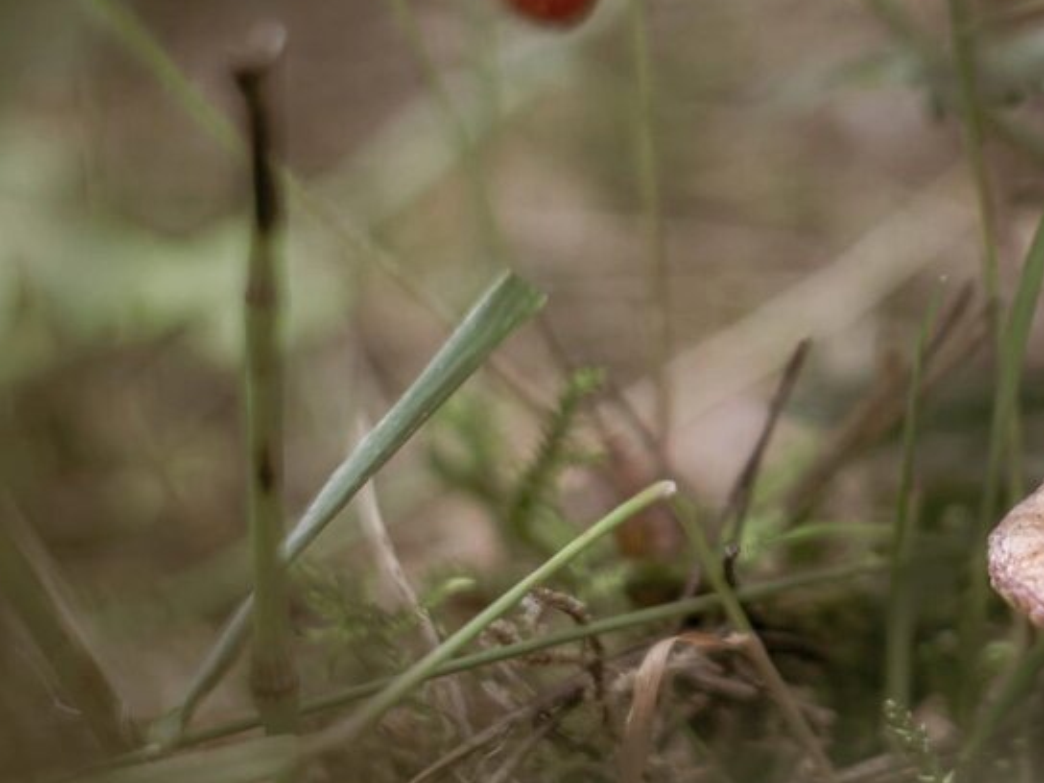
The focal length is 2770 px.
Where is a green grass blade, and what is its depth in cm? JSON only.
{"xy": [373, 459], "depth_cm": 22.9}
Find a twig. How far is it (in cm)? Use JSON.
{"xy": [273, 519], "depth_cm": 20.9}
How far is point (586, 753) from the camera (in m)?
0.264
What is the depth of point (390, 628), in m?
0.271
